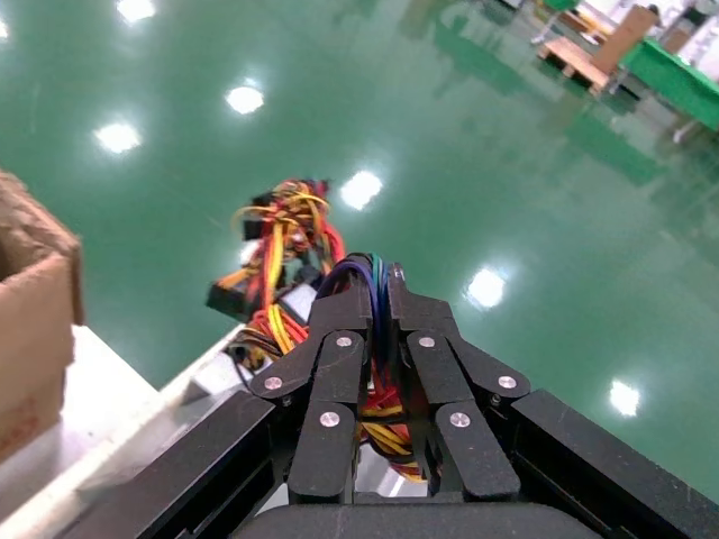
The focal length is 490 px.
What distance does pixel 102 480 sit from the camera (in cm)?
31.7

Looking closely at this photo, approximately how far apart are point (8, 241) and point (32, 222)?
0.036 meters

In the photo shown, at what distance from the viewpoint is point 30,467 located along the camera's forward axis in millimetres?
465

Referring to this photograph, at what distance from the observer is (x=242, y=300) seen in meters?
0.378

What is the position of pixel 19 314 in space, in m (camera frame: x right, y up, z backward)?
(-0.239, -0.032, -0.333)

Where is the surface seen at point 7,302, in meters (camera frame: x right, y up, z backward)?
(-0.235, -0.022, -0.316)

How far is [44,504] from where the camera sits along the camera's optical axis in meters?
0.291

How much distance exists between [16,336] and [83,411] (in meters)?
0.211

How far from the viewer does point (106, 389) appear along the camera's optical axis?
0.544 metres

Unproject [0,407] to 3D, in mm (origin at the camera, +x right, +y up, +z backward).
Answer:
(-295, -113, -387)

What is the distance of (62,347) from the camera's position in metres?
0.408

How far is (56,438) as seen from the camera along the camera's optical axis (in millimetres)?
491

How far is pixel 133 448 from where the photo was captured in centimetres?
33.8

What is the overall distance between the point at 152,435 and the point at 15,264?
0.564 ft

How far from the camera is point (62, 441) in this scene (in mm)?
491
